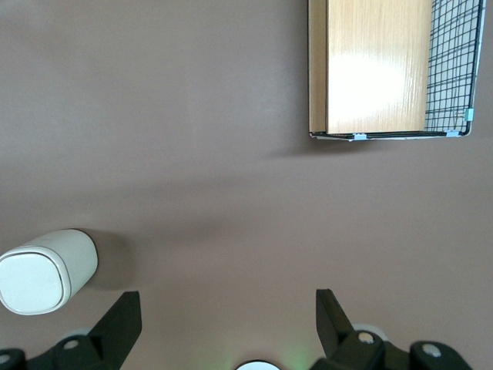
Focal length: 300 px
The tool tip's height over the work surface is 49 cm.
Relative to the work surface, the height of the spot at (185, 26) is 0 cm.
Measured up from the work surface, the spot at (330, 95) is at 16 cm.
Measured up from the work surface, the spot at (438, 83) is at 17 cm.
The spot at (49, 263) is 13 cm above the work surface.
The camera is 63 cm above the work surface.
